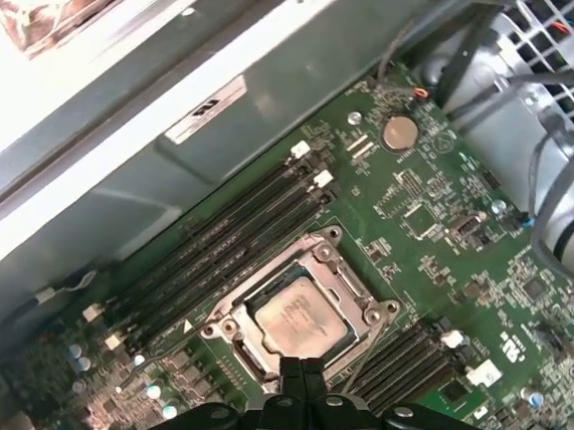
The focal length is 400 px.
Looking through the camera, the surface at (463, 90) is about 25.9 centimetres away.
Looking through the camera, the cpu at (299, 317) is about 22.7 centimetres away.
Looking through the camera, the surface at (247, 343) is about 22.7 centimetres away.
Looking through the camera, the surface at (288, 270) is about 23.3 centimetres away.
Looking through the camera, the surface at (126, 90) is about 8.7 centimetres away.
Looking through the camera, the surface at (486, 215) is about 22.9 centimetres away.
